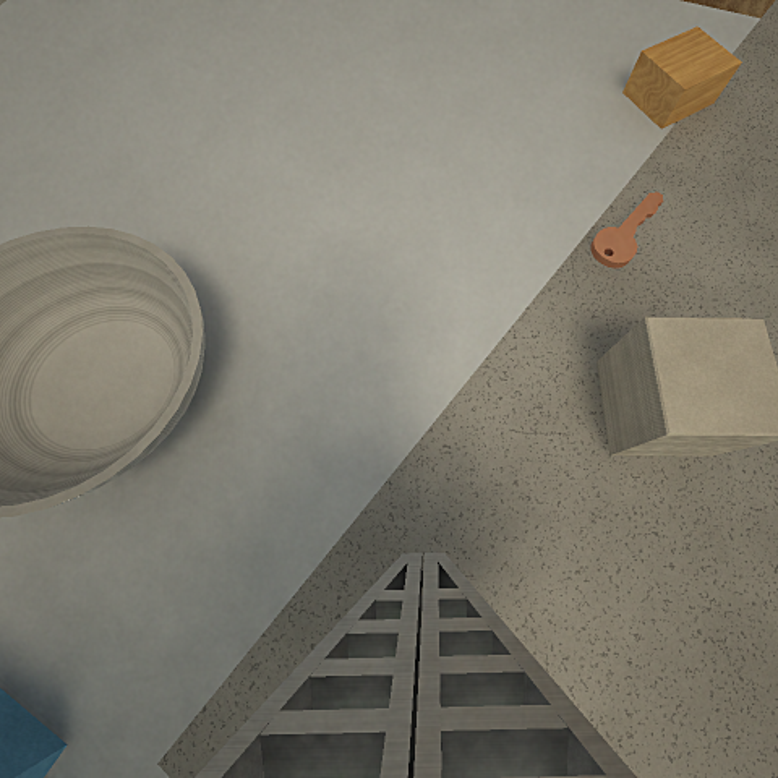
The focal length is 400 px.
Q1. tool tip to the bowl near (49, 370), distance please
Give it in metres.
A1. 0.155 meters

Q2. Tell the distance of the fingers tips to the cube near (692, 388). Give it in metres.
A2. 0.091 meters

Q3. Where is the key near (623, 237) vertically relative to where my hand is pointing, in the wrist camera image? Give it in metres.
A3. up: 0.101 meters

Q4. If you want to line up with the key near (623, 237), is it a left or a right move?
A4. right

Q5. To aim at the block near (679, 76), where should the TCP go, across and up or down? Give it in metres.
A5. right: 0.116 meters, up: 0.176 meters

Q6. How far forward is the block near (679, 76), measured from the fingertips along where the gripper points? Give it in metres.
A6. 0.106 meters

